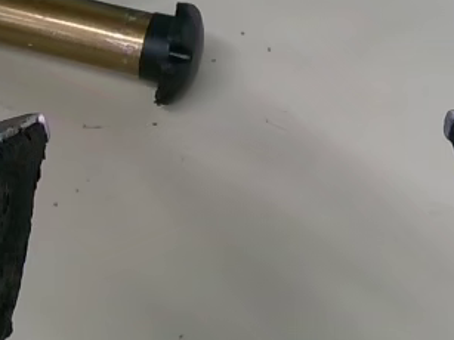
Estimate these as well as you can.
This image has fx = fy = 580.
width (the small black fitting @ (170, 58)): 25 mm
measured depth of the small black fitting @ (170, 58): 239 mm
